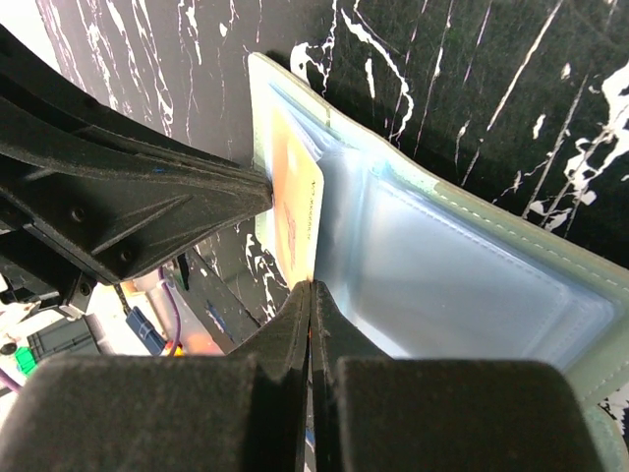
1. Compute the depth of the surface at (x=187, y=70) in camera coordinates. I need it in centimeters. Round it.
Roughly 22 centimeters.
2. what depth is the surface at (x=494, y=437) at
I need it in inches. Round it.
Roughly 1 inch.
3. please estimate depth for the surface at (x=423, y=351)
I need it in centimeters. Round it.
I'd estimate 14 centimeters.
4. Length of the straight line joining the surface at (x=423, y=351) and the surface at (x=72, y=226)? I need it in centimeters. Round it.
Roughly 15 centimeters in a straight line.
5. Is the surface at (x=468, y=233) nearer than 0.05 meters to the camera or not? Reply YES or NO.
NO
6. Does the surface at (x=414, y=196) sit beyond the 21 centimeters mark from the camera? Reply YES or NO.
NO
